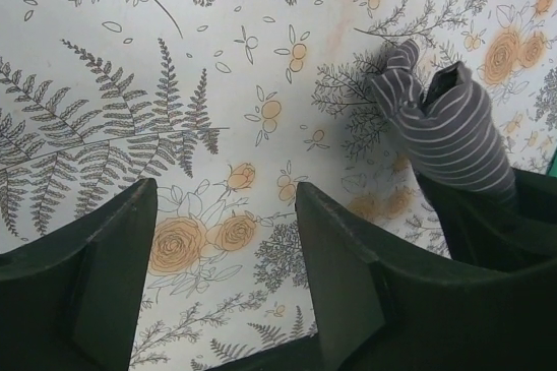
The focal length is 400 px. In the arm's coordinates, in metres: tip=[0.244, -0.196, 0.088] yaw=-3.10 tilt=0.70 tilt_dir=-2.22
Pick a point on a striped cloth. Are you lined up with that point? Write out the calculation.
Striped cloth: pixel (447, 135)
Where the gripper would land if it went straight down: (162, 134)
Gap right in the image ≈ 0.132 m
Gap up in the image ≈ 0.000 m
Image right, in the arm's axes = (cos(yaw), sin(yaw)) = (cos(-3.10), sin(-3.10)) = (-0.999, -0.042)
Image up, in the arm's axes = (-sin(yaw), cos(yaw)) = (0.042, -0.999)
Move = gap right × image right + gap up × image up = 0.132 × (-0.999, -0.042) + 0.000 × (0.042, -0.999) = (-0.132, -0.006) m
New position = tip + move = (0.244, -0.196) + (-0.132, -0.006) = (0.112, -0.202) m
Distance to move = √((-0.132)² + (-0.006)²) = 0.132 m
Lined up (within 0.02 m)? 0.132 ≥ 0.02, so no
